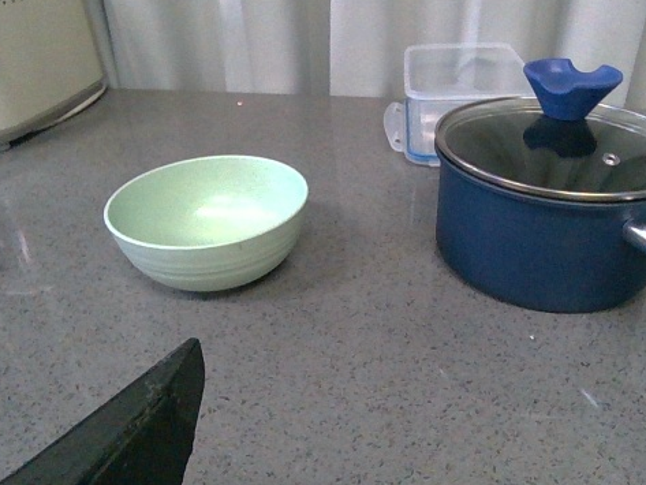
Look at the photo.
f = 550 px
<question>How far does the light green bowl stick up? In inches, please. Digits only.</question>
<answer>2.2</answer>
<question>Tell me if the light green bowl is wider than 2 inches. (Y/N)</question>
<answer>Y</answer>
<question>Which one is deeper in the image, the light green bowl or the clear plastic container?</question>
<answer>clear plastic container</answer>
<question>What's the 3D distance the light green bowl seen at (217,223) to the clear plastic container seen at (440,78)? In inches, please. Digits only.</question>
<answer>16.1</answer>
